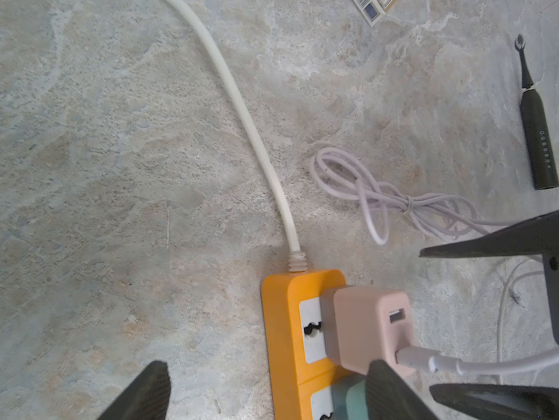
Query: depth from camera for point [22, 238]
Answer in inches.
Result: 5.5 inches
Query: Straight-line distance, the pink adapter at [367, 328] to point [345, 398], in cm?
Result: 4.4 centimeters
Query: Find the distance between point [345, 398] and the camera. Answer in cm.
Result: 17.7 centimeters
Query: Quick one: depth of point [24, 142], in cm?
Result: 14.4 centimeters
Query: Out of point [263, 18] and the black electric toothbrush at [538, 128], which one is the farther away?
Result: The black electric toothbrush at [538, 128]
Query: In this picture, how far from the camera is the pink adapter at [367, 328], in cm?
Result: 16.6 centimeters
